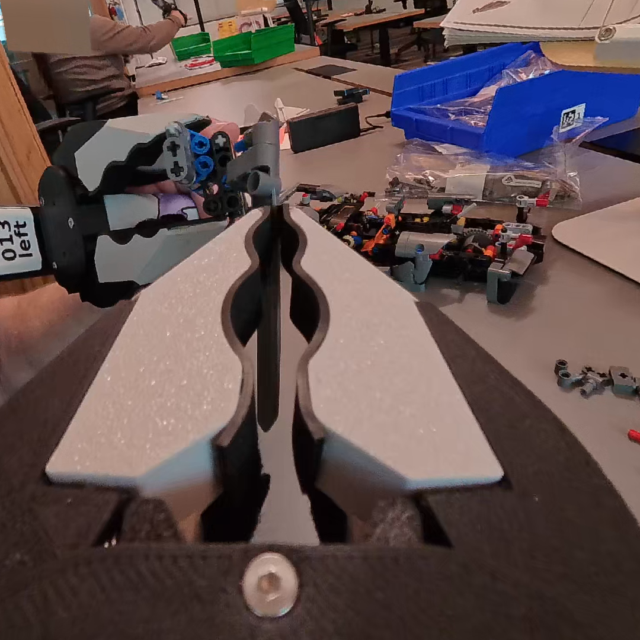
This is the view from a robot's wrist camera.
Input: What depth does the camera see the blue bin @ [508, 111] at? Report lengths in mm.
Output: About 578 millimeters.
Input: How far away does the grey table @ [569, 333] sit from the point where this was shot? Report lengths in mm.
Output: Approximately 366 millimeters.
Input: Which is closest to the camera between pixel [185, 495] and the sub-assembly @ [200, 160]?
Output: Pixel [185, 495], it seems.
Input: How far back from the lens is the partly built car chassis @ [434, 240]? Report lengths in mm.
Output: Roughly 401 millimeters from the viewpoint.
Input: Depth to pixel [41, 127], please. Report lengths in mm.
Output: It's 1254 millimeters away.
